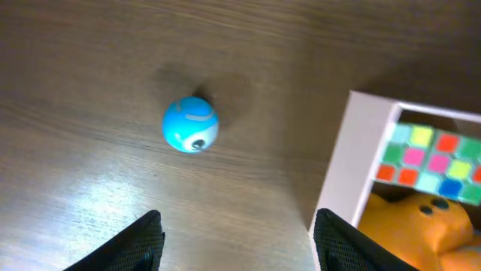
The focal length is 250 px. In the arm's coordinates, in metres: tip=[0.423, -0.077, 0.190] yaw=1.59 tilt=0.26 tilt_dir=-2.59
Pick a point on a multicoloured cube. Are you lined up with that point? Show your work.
Multicoloured cube: at (432, 153)
Spot straight below the gripper: (264, 126)
Gap right in the picture ≈ 0.151 m
Gap up in the picture ≈ -0.008 m
Picture right, in the arm's axes = (cos(yaw), sin(yaw)) = (cos(1.59), sin(1.59)) = (-0.019, 1.000)
Picture up, in the arm's axes = (-sin(yaw), cos(yaw)) = (-1.000, -0.019)
Move = gap right × picture right + gap up × picture up = 0.151 × (-0.019, 1.000) + (-0.008) × (-1.000, -0.019) = (0.005, 0.151) m
Target = tip + move = (0.423, -0.077) + (0.005, 0.151) = (0.428, 0.074) m
Length of the move = √(0.005² + 0.151²) = 0.151 m
Lined up (within 0.02 m)? 0.151 ≥ 0.02, so no
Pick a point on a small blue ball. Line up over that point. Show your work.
Small blue ball: at (192, 125)
Spot straight below the gripper: (264, 126)
Gap right in the picture ≈ -0.068 m
Gap up in the picture ≈ 0.009 m
Picture right, in the arm's axes = (cos(yaw), sin(yaw)) = (cos(1.59), sin(1.59)) = (-0.019, 1.000)
Picture up, in the arm's axes = (-sin(yaw), cos(yaw)) = (-1.000, -0.019)
Move = gap right × picture right + gap up × picture up = -0.068 × (-0.019, 1.000) + 0.009 × (-1.000, -0.019) = (-0.008, -0.068) m
Target = tip + move = (0.423, -0.077) + (-0.008, -0.068) = (0.415, -0.145) m
Length of the move = √((-0.008)² + (-0.068)²) = 0.068 m
Lined up already (within 0.02 m)? 0.068 ≥ 0.02, so no
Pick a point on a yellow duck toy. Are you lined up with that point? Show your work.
Yellow duck toy: at (409, 229)
Spot straight below the gripper: (264, 126)
Gap right in the picture ≈ 0.142 m
Gap up in the picture ≈ -0.081 m
Picture right, in the arm's axes = (cos(yaw), sin(yaw)) = (cos(1.59), sin(1.59)) = (-0.019, 1.000)
Picture up, in the arm's axes = (-sin(yaw), cos(yaw)) = (-1.000, -0.019)
Move = gap right × picture right + gap up × picture up = 0.142 × (-0.019, 1.000) + (-0.081) × (-1.000, -0.019) = (0.078, 0.144) m
Target = tip + move = (0.423, -0.077) + (0.078, 0.144) = (0.501, 0.067) m
Length of the move = √(0.078² + 0.144²) = 0.164 m
Lined up (within 0.02 m)? 0.164 ≥ 0.02, so no
